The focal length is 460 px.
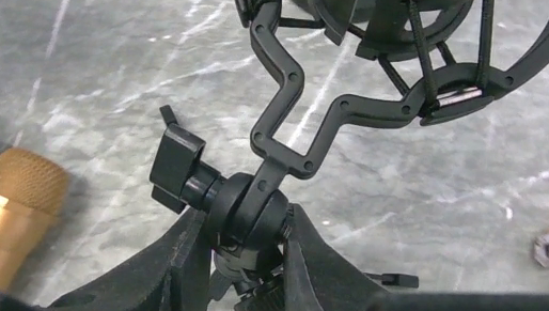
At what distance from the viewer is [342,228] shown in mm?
307

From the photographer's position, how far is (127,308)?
0.065m

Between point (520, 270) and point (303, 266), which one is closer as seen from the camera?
point (303, 266)

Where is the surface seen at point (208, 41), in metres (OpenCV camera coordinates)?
(-0.048, -0.084, 0.339)

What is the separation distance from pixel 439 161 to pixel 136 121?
0.213 m

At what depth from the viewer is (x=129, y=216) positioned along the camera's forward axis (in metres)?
0.295

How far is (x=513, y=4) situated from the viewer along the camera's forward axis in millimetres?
378

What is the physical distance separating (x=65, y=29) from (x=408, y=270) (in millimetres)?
291

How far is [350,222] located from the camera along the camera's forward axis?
30.9cm

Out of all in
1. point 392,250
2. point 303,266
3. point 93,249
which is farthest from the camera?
point 392,250

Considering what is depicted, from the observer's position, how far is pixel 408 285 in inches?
11.39

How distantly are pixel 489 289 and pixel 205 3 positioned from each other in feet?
0.928

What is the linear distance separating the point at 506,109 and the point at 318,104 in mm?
143

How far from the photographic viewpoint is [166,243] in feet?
0.352

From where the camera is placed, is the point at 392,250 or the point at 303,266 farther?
the point at 392,250

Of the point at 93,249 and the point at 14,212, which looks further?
the point at 93,249

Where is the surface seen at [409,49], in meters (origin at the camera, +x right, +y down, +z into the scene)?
(0.043, -0.034, 0.148)

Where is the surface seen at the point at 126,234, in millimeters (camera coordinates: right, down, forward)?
(-94, 50, 291)

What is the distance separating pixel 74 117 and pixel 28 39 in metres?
0.071

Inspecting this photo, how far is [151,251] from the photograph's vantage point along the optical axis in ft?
0.330

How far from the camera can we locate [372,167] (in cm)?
32.3

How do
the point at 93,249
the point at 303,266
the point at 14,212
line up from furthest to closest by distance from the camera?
the point at 93,249 > the point at 14,212 > the point at 303,266

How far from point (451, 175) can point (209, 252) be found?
24.1 centimetres
